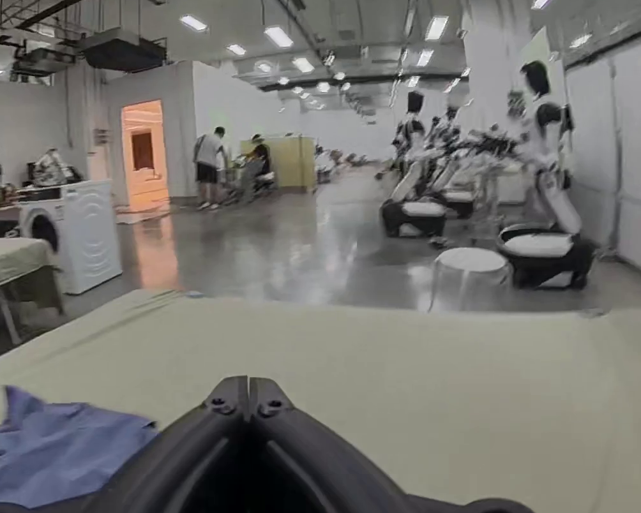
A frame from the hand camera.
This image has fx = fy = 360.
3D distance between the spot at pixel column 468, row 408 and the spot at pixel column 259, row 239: 3.76 metres
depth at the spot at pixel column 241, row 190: 7.02 metres
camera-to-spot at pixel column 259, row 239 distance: 4.20 metres
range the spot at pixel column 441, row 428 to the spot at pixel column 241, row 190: 6.88 metres
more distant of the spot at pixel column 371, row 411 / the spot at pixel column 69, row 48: The spot at pixel column 69, row 48
